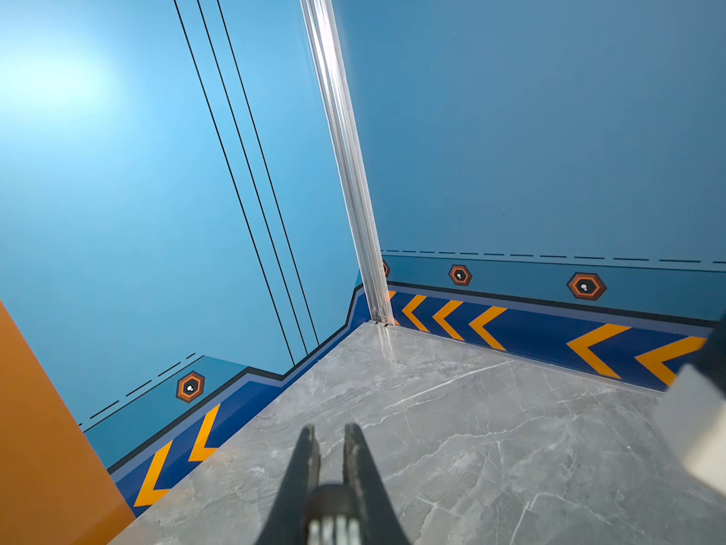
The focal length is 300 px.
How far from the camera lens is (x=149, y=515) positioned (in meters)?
0.410

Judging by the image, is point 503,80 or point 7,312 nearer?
point 7,312

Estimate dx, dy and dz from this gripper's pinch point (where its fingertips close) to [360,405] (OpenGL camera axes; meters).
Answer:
(0.001, -0.162, -0.428)

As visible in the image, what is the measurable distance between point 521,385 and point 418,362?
16.9cm

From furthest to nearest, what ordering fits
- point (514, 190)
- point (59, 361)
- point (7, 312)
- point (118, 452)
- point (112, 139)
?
1. point (514, 190)
2. point (118, 452)
3. point (112, 139)
4. point (59, 361)
5. point (7, 312)

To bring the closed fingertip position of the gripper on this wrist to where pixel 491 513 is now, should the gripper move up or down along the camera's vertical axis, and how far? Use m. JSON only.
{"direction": "down", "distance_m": 0.195}

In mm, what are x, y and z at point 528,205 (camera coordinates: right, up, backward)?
(261, 102, -516)

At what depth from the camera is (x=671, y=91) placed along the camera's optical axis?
0.381 m

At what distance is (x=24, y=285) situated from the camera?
0.321m

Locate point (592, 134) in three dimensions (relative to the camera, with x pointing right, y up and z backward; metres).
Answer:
(0.301, 0.172, -0.435)

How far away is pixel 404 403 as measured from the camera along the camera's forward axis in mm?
509

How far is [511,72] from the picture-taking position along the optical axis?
460mm

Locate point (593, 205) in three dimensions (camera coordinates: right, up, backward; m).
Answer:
(0.322, 0.089, -0.466)

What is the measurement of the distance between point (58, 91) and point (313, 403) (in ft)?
1.821

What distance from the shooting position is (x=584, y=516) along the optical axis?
1.105 feet

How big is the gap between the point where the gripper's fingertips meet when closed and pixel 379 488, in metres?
0.029

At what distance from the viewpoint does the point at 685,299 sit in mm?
447

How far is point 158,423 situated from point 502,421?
506 mm

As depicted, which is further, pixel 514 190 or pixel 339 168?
pixel 339 168

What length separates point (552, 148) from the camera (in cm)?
46.8

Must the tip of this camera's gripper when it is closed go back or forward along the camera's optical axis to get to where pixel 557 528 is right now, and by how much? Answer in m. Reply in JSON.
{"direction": "forward", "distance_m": 0.235}

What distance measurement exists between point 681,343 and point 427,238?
39.2 cm

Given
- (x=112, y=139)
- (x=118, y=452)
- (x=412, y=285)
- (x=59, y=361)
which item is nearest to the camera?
(x=59, y=361)

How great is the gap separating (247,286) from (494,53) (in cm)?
52.2

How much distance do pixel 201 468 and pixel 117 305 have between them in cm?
27.2

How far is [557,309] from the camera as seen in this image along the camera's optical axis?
0.552 metres

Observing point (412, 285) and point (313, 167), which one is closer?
point (313, 167)
